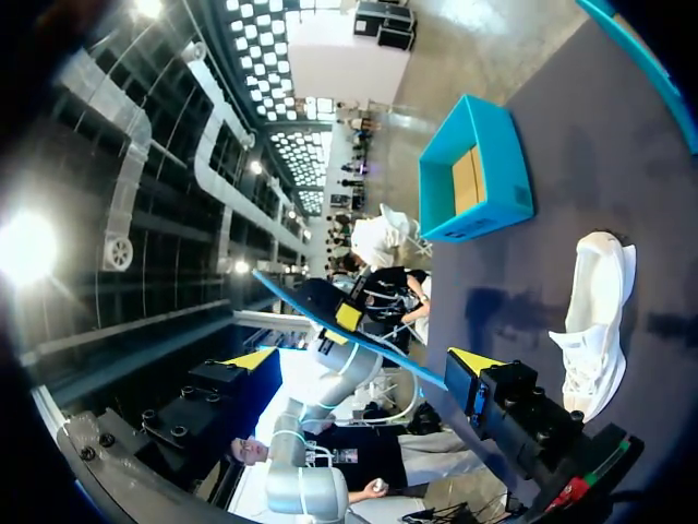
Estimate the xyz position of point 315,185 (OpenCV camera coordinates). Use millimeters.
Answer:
(-1758, -3000, 7765)

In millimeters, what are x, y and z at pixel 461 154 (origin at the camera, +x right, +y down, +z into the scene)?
(327, -384, 657)

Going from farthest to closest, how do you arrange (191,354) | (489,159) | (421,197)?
(191,354)
(421,197)
(489,159)

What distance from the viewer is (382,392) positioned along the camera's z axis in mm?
3921

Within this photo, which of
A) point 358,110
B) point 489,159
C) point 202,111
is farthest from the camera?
point 358,110

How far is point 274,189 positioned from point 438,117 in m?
6.570

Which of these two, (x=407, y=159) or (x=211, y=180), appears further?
(x=211, y=180)

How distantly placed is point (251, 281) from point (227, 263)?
4.337ft

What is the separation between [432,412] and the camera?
217.8 centimetres

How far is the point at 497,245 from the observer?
1.716 ft

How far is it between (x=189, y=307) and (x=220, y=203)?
2965mm

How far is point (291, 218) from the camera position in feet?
26.057

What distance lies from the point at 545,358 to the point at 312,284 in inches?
18.36

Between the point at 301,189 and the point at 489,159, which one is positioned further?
the point at 301,189

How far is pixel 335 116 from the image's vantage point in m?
6.083

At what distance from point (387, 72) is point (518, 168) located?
5.747m

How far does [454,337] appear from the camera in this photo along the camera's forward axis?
2.362 ft

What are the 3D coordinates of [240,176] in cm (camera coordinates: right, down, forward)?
(-392.6, -291.4, 609.2)

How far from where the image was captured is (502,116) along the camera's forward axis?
0.399 m

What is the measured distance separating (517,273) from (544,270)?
0.288 ft

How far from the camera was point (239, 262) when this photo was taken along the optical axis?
21.832 feet

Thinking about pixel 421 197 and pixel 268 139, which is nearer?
pixel 421 197

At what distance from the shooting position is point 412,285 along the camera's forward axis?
1662 millimetres
